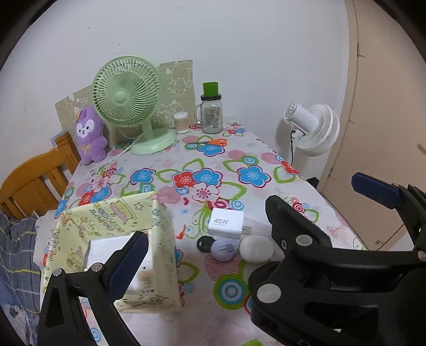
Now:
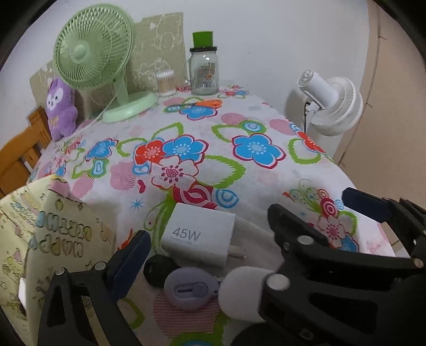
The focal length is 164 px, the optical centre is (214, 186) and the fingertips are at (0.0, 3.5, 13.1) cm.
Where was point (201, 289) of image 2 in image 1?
[231, 247]
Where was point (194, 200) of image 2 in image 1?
[220, 207]
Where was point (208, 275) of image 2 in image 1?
[233, 240]
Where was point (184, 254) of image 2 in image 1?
[220, 231]
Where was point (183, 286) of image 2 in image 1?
[222, 247]
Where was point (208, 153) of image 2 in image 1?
[223, 180]
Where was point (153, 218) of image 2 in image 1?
[197, 218]
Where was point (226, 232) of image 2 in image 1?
[240, 220]
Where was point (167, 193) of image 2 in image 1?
[204, 204]
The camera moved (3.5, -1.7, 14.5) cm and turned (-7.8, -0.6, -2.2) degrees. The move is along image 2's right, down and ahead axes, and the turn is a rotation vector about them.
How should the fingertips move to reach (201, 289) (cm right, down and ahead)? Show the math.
Same point in image 1: (231, 247)
Lens distortion: too large to triangulate
Estimated depth: about 11.1 cm
Right of the camera: about -1.0 cm
Down from the camera: about 8.2 cm
From the fingertips = (right, down, depth) - fingertips = (-1.0, 8.2, 11.1) - (0.0, 3.5, 13.1) = (-1.0, 4.7, -2.0) cm
Is that point where the fingertips would close? no
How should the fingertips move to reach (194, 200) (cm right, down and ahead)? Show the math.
Same point in image 1: (220, 207)
Lens distortion: small
With the camera's turn undone = (220, 207) rotated by (7.8, 0.6, 2.2) degrees = (221, 185)
Parallax in x = 221 - 194 = 27 px
Pixels from centre = 221 - 214 = 7 px
Depth = (focal length * move right - pixels from centre * move ahead) / parallax = (164 * 3.5 - 7 * 14.5) / 27 = (574 - 101.5) / 27 = 472.5 / 27 = 17.5 cm
Right of the camera = (x - centre x) * depth / focal length = (194 - 214) * 17.5 / 164 = -2.1 cm
Down from the camera = (y - centre y) * depth / focal length = (200 - 186) * 17.5 / 164 = 1.5 cm
From the fingertips = (right, down, depth) - fingertips = (-2.1, 1.5, 17.5) - (0.0, 3.5, 13.1) = (-2.1, -2.0, 4.4) cm
Is that point where the fingertips would close? no
